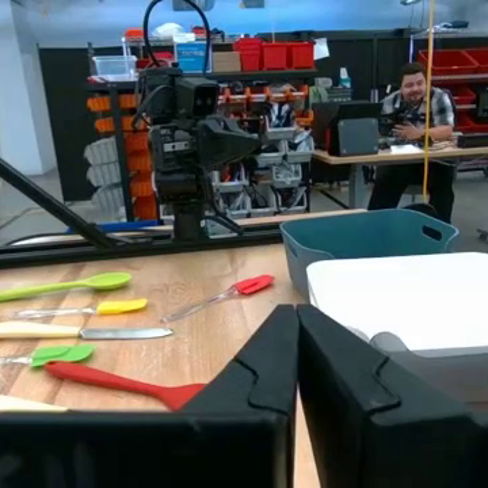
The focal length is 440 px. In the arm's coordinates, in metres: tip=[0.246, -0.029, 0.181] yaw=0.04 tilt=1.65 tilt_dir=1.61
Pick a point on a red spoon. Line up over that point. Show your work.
Red spoon: pixel (174, 395)
Going straight down, the gripper lands: below the picture
Error right in the picture ≈ -0.090 m
Error up in the picture ≈ 0.235 m
Picture right, in the arm's axes = (cos(yaw), sin(yaw)) = (cos(0.04), sin(0.04)) = (0.999, 0.040)
Picture up, in the arm's axes = (-sin(yaw), cos(yaw)) = (-0.040, 0.999)
Move = error right × picture right + error up × picture up = -0.090 × (0.999, 0.040) + 0.235 × (-0.040, 0.999) = (-0.099, 0.231) m
Target = tip + move = (0.246, -0.029) + (-0.099, 0.231) = (0.147, 0.202) m
Length of the move = √((-0.099)² + 0.231²) = 0.251 m
Lined up before moving (within 0.02 m)? 0.251 ≥ 0.02, so no
